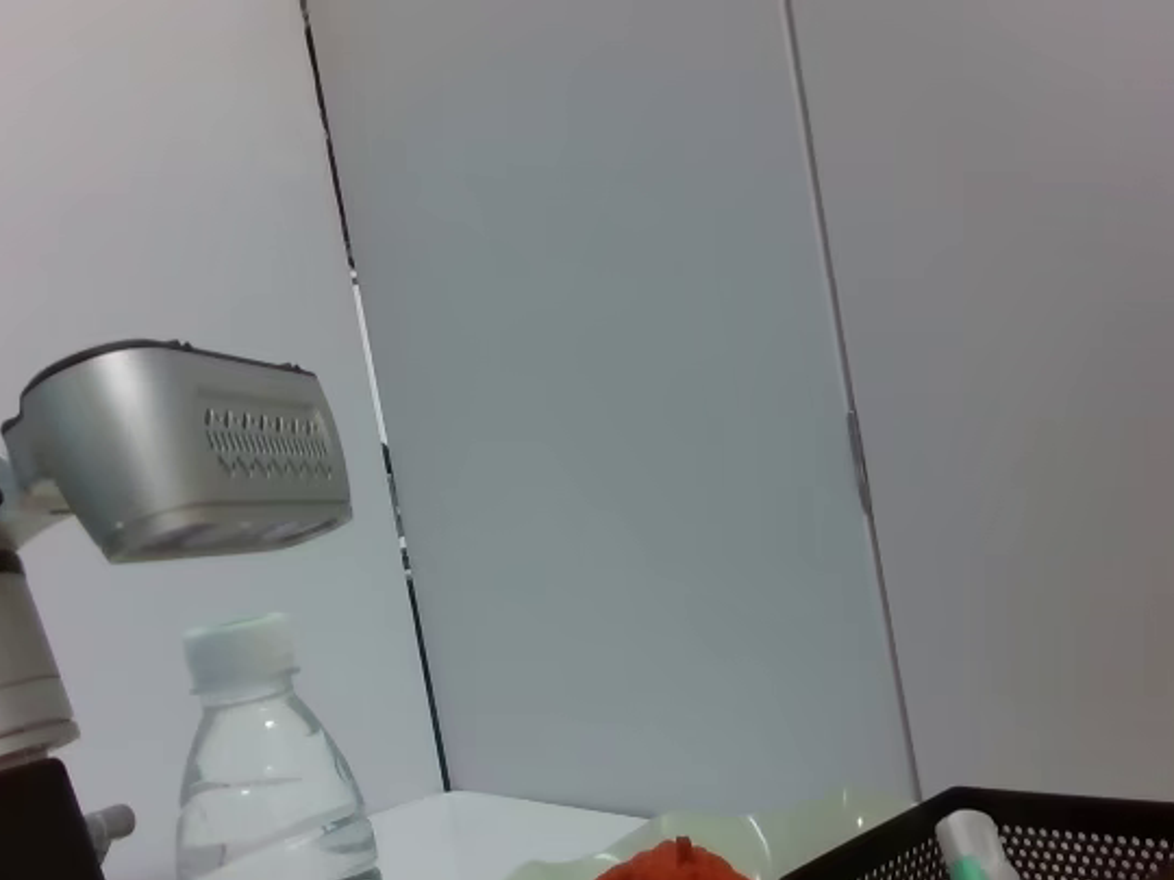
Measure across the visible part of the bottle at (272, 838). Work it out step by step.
True size: about 5.7 cm
Edge pixels: (178, 854), (369, 823)
Size in pixels = sqrt((369 - 178)^2 + (854 - 823)^2) = 193 px
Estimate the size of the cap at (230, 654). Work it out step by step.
True size: about 3.1 cm
Edge pixels: (187, 663), (291, 642)
Size in pixels = sqrt((291 - 187)^2 + (663 - 642)^2) = 106 px
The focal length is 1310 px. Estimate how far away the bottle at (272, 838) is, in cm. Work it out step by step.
Distance = focal length * true size / size in pixels = 1310 * 5.7 / 193 = 38.7 cm
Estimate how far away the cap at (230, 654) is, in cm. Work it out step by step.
Distance = focal length * true size / size in pixels = 1310 * 3.1 / 106 = 38.3 cm
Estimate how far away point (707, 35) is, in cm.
63.7
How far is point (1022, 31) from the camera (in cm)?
51.8
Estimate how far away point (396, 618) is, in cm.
91.3
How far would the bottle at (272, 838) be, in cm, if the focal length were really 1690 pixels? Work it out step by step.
Distance = focal length * true size / size in pixels = 1690 * 5.7 / 193 = 49.9 cm
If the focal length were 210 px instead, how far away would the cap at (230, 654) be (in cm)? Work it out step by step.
Distance = focal length * true size / size in pixels = 210 * 3.1 / 106 = 6.1 cm
